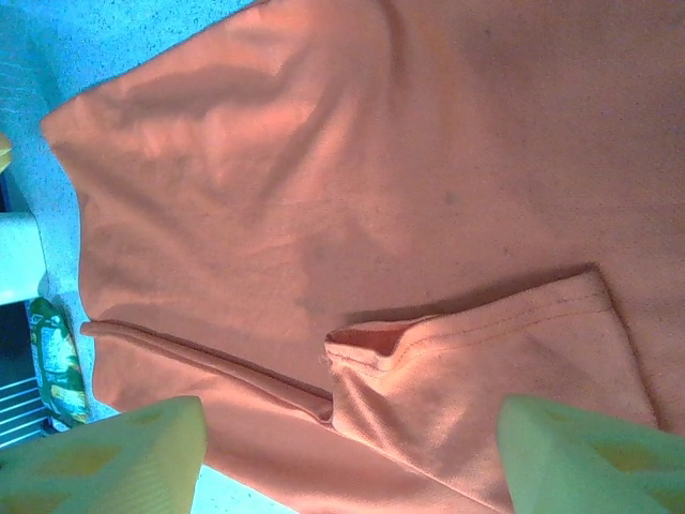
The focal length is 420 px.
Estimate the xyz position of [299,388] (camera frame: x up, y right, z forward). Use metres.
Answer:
(-0.088, -0.031, 0.291)

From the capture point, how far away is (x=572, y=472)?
6.4 cm

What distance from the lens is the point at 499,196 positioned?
189mm

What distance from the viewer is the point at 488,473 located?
0.699ft

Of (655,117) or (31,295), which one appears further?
(31,295)

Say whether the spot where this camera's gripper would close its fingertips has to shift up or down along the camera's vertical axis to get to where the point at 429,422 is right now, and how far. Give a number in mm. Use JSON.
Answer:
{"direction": "down", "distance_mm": 54}

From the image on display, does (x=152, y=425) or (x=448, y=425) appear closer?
(x=152, y=425)

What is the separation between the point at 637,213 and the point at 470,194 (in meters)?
0.07

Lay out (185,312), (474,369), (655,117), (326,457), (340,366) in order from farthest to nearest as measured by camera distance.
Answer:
1. (185,312)
2. (326,457)
3. (340,366)
4. (474,369)
5. (655,117)

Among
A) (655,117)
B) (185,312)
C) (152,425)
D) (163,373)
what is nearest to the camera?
(152,425)

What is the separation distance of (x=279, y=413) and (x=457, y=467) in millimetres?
137

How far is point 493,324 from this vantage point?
19.9 centimetres

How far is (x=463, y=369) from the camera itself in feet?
0.70

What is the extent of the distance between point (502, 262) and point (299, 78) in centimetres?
15.8

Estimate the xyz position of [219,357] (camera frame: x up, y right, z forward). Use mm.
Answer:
(-79, -102, 345)

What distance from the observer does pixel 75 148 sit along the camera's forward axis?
45.4 cm

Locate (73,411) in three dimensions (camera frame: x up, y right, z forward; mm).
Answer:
(-197, -355, 544)

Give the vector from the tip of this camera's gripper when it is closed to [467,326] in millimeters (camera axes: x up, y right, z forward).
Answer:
(3, 60, 115)

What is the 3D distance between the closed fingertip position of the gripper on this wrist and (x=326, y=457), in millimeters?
216

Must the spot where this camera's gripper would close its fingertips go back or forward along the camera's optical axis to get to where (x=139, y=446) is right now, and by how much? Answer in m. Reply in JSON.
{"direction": "back", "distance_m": 0.025}

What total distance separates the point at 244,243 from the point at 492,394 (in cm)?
19.2

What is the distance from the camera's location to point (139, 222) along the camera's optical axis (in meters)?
0.39

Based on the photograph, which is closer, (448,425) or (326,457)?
(448,425)

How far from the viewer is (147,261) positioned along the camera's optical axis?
0.40 meters

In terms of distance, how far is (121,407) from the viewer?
486mm

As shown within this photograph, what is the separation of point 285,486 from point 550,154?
10.91 inches

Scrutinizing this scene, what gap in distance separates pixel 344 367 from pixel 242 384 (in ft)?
0.37
